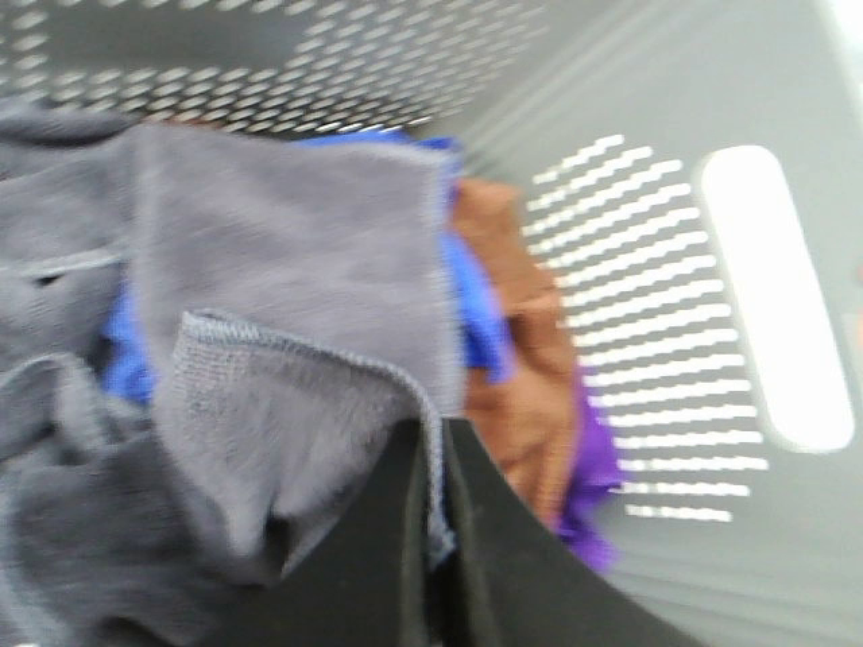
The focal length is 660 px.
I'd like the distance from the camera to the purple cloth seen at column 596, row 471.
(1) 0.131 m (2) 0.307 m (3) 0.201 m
(2)
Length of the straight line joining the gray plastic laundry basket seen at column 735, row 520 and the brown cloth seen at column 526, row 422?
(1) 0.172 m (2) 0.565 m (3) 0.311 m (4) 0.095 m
(4)
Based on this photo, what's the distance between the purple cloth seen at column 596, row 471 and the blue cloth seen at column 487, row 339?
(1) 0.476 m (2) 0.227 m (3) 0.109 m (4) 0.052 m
(3)
